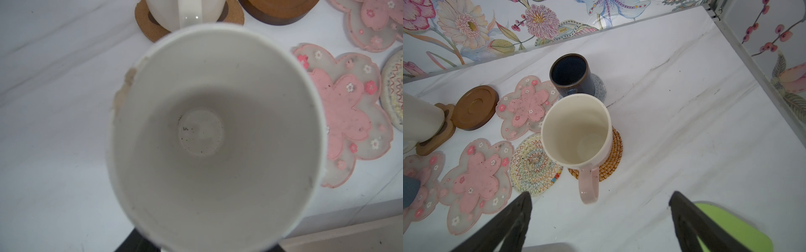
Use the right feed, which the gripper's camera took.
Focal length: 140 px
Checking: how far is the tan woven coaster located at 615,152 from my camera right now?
~24.1 cm
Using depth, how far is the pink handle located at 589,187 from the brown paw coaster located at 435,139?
~39.8 cm
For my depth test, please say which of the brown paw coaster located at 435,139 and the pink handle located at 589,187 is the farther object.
The brown paw coaster
